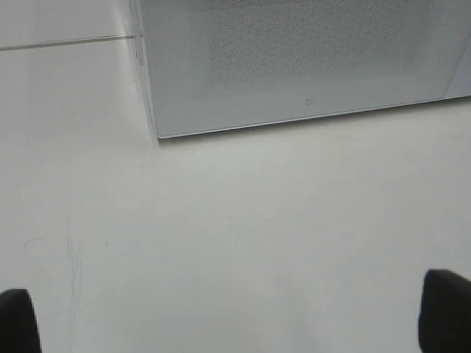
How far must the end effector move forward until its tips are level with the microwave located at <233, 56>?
39.0 centimetres

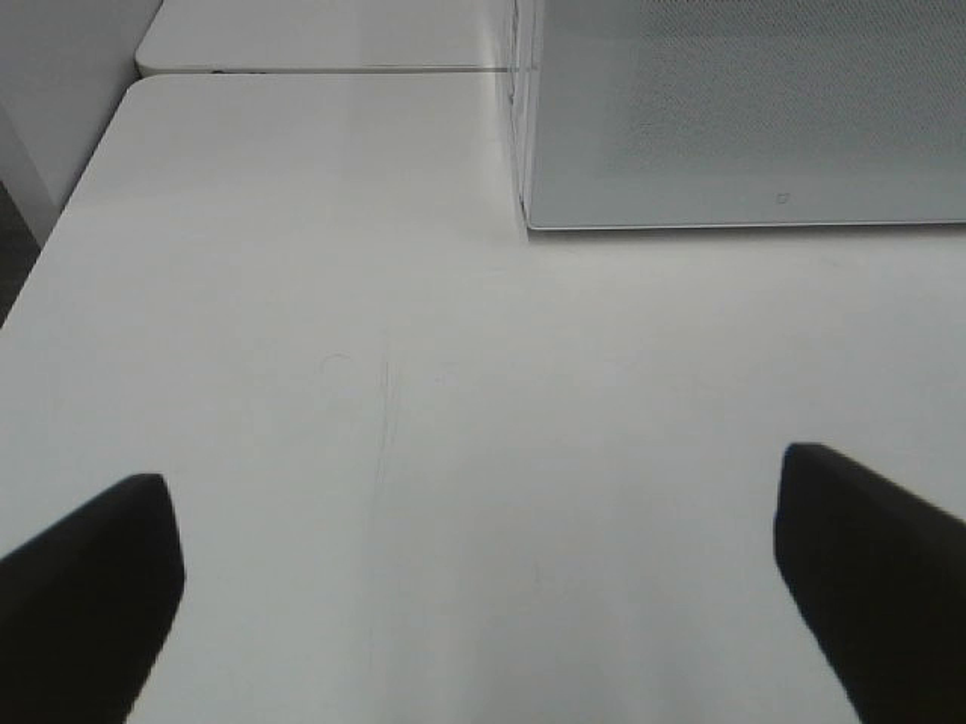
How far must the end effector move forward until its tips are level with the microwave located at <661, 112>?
37.6 centimetres

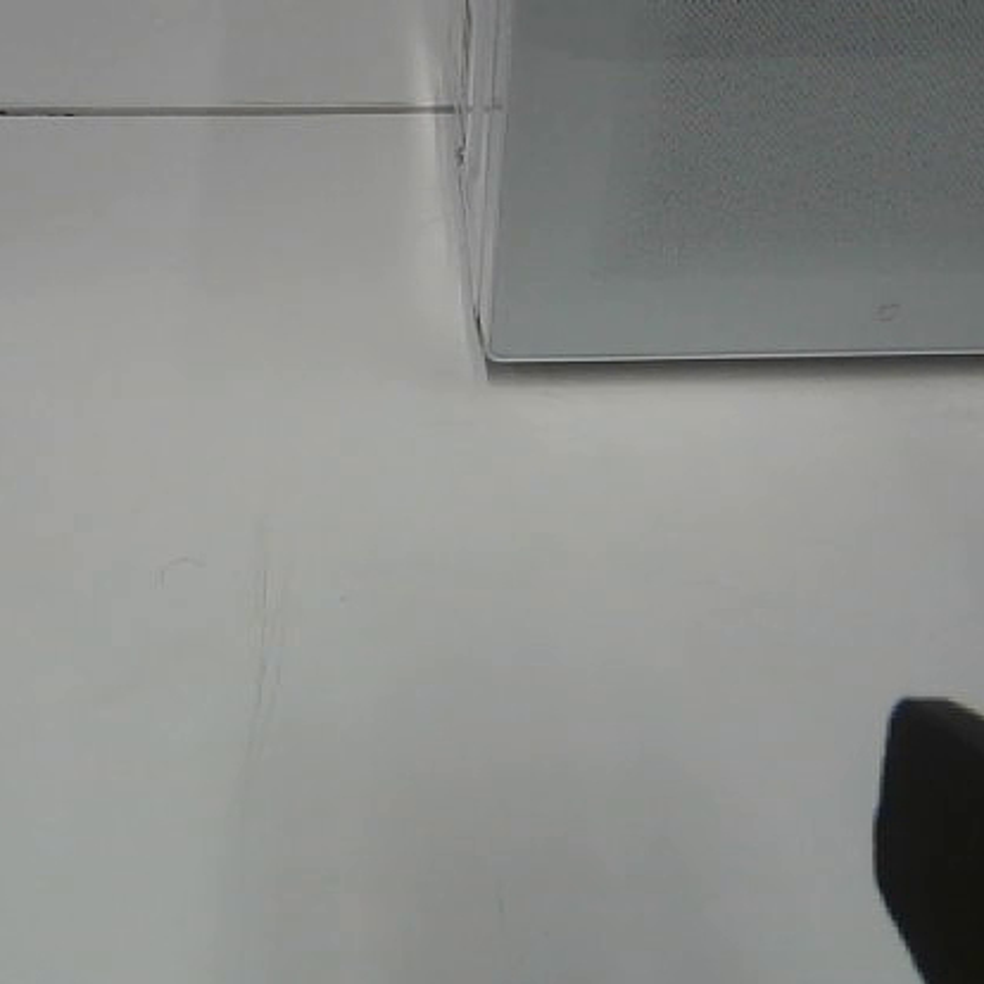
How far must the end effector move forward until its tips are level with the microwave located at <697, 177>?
37.2 centimetres

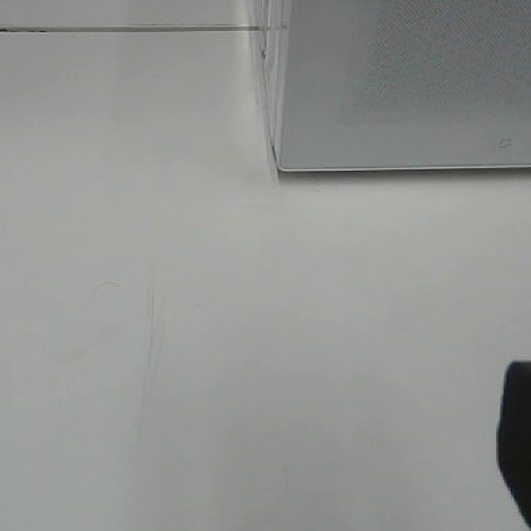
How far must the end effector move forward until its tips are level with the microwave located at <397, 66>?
37.6 centimetres

